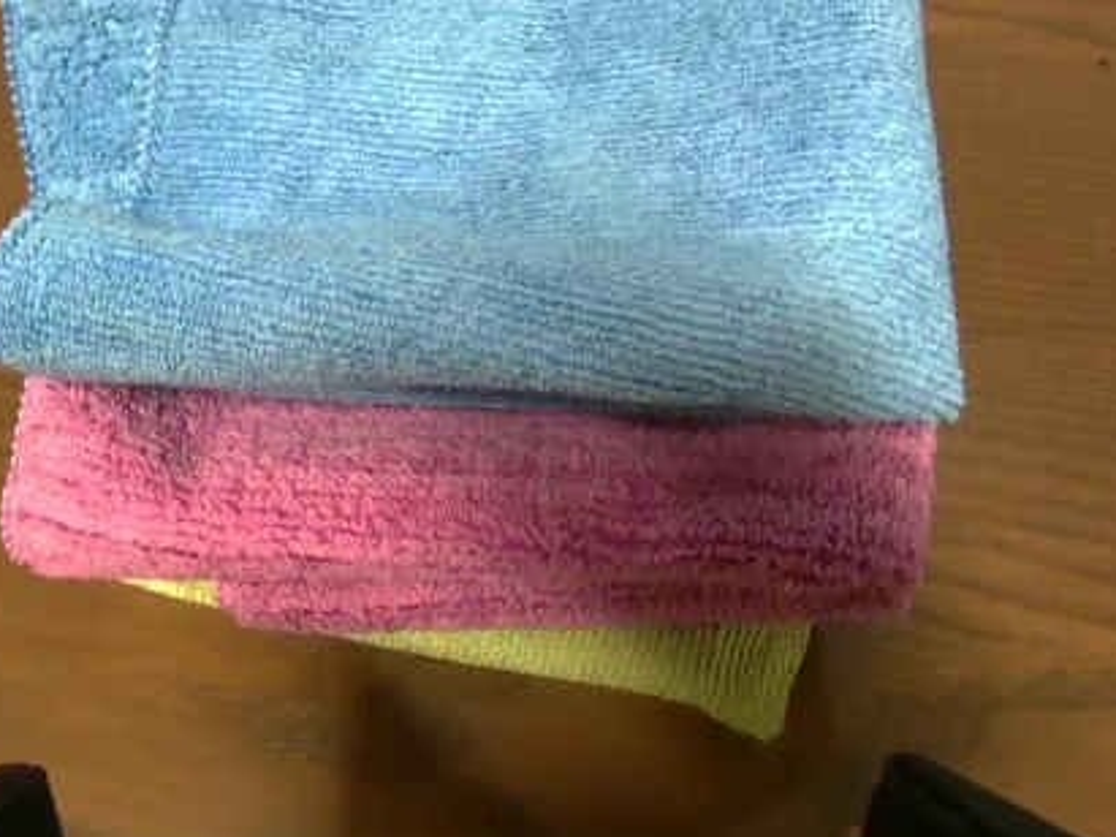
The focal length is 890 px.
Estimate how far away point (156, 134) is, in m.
0.16
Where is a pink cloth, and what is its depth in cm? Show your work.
Position in the image: (465, 517)
Endpoints: (4, 497), (923, 545)
Size in the image = sqrt((923 - 4)**2 + (545 - 497)**2) = 920 px
Real size ~ 15.2 cm
Depth = focal length * real size / size in the image = 890 * 15.2 / 920 = 14.7 cm
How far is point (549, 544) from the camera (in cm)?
14.3
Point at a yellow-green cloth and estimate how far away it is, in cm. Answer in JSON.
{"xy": [655, 667], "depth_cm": 16.6}
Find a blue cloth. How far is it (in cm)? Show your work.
Position in the image: (492, 191)
Endpoints: (25, 210), (940, 210)
Size in the image = 940 - 25 = 915 px
Real size ~ 14.0 cm
Depth = focal length * real size / size in the image = 890 * 14.0 / 915 = 13.6 cm
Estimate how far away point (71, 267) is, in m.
0.13
